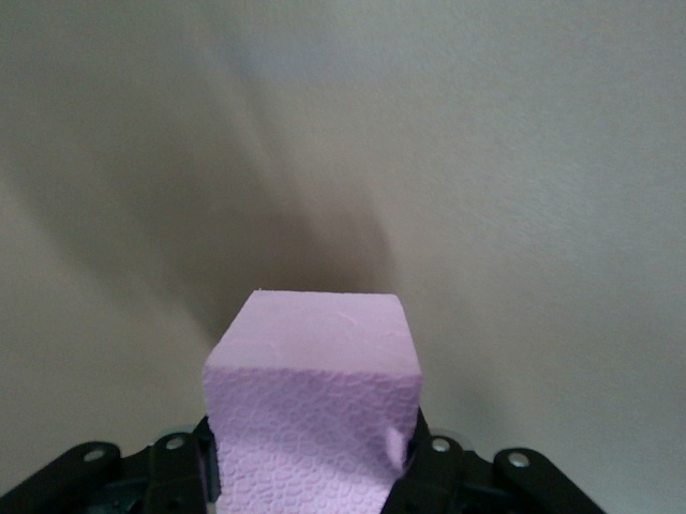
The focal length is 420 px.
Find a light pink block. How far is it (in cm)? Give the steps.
Pixel: (313, 377)
Opposite edges: (207, 402), (418, 402)
Size in the image = 418 - 207 = 211 px
Actual size: about 5.8 cm
Depth = focal length * actual size / size in the image = 420 * 5.8 / 211 = 11.5 cm
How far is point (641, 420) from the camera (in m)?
0.197
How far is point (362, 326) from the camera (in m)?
0.136
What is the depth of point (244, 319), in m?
0.137
